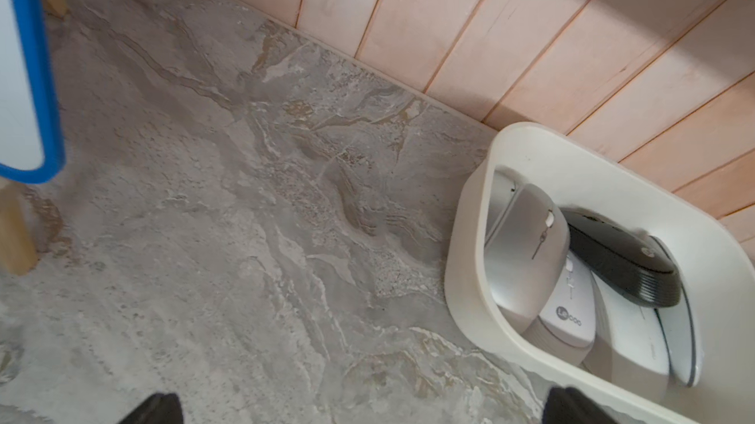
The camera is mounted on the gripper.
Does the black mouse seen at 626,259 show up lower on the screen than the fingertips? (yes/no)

no

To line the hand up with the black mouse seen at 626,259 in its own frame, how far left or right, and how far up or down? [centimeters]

19.5 centimeters to the right / 8.7 centimeters down

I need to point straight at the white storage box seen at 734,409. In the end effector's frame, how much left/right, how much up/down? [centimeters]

26.3 centimeters to the right / 16.8 centimeters down

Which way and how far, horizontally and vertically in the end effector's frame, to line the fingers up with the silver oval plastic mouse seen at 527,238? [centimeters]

11.5 centimeters to the right / 6.6 centimeters down

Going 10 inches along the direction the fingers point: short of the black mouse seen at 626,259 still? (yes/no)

no

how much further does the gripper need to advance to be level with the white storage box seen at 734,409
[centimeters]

11.3 centimeters

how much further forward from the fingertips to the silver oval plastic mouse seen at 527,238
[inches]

6.4 inches

